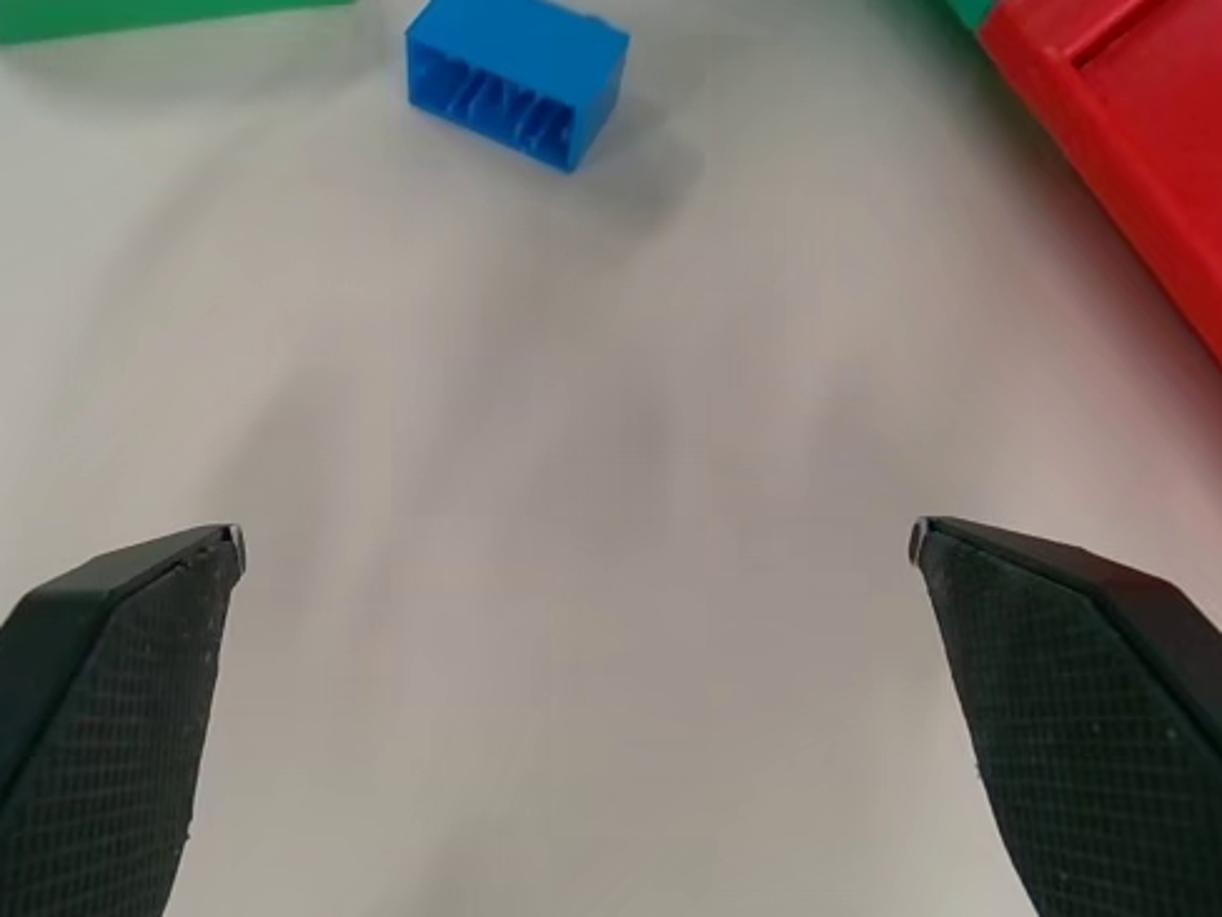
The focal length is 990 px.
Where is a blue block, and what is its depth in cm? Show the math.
Pixel: (517, 68)
Edges: (411, 21), (613, 109)
Span in pixels = sqrt((613 - 411)**2 + (109 - 21)**2) = 220 px
Physical span ~ 3.8 cm
Depth = focal length * physical span / span in pixels = 990 * 3.8 / 220 = 17.1 cm
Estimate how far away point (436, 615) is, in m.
0.14
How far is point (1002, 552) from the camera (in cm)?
8.8
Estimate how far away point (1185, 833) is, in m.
0.06
